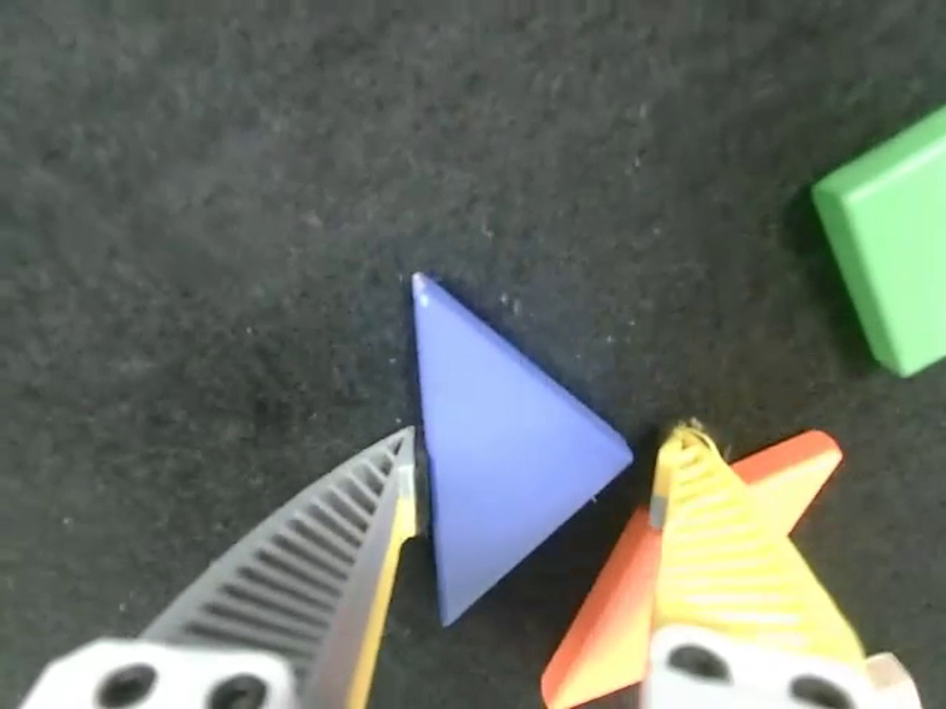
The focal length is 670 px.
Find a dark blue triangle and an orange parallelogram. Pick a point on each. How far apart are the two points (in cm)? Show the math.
Dark blue triangle: pixel (497, 443), depth ≈ 10.7 cm
Orange parallelogram: pixel (599, 629), depth ≈ 12.3 cm
Gap across the image ≈ 4.1 cm
Depth gap = 12.3 − 10.7 = 1.6 cm
Distance = √(gap across the image² + depth gap²) = √(4.1² + 1.6²) = 4.4 cm
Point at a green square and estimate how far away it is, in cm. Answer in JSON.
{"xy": [896, 245], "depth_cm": 9.6}
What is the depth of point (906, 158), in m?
0.092
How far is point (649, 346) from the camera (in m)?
0.110
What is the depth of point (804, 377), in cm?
11.4
